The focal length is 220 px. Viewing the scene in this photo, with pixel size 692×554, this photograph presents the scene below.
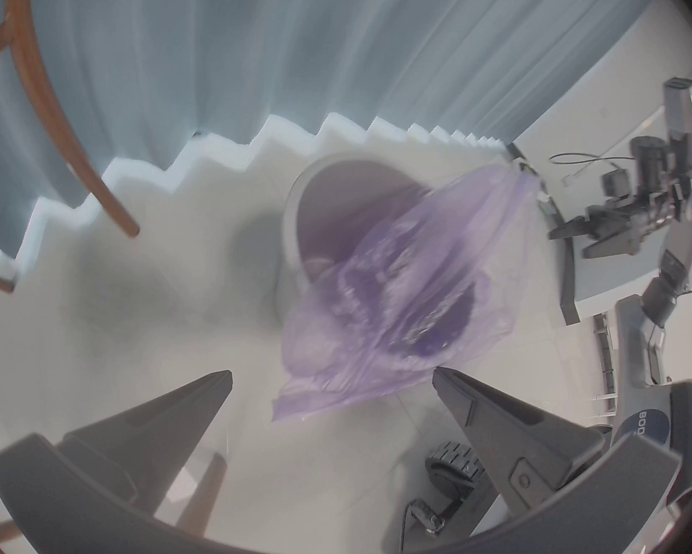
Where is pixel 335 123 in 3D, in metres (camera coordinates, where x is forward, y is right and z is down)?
(0.615, -0.028, -0.502)

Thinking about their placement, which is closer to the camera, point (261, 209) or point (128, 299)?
point (128, 299)

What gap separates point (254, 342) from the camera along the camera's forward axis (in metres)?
0.337

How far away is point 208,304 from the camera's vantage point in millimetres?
325

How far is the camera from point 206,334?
0.309 meters

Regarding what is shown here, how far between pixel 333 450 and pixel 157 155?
635 millimetres

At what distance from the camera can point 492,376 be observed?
52.6 centimetres

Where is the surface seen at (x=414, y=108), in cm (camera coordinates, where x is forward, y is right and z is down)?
(62.3, 25.5, -58.8)

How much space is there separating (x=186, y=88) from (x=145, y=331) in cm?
45.6

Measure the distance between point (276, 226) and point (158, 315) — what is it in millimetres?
281

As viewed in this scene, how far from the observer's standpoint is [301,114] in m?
0.455

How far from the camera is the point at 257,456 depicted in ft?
0.888

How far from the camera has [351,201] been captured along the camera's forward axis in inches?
11.22

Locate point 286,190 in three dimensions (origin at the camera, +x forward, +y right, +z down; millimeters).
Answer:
(462, -135, -200)

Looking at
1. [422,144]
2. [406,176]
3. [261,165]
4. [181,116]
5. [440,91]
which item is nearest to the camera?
[406,176]

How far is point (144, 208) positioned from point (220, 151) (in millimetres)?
227

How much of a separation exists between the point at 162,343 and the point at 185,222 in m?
0.232

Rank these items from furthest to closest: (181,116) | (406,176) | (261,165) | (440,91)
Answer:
(440,91) > (261,165) > (181,116) > (406,176)

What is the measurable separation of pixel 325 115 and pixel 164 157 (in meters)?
0.386

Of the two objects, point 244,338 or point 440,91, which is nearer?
point 244,338

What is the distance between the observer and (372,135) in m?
0.678

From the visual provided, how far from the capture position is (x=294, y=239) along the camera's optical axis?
15.3 cm

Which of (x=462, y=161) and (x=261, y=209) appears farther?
(x=462, y=161)
